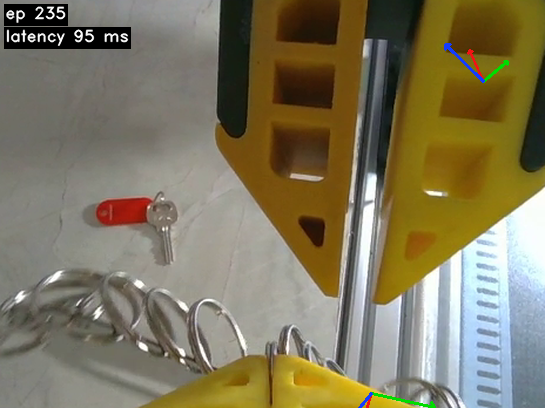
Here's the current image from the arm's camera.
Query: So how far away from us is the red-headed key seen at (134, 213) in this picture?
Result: 14.9 inches from the camera.
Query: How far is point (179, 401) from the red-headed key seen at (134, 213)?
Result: Estimated: 12.7 inches.
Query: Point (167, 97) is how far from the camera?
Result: I'd estimate 17.0 inches.
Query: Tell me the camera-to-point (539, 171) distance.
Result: 3.1 inches, roughly.
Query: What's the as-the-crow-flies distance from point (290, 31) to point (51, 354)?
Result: Best guess: 13.0 inches.
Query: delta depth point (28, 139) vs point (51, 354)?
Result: Point (28, 139) sits 2.7 inches further back.
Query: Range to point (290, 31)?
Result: It's roughly 3.3 inches from the lens.
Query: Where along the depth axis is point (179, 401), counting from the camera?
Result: Its depth is about 2.8 inches.
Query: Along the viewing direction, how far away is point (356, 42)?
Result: Close to 3.1 inches.
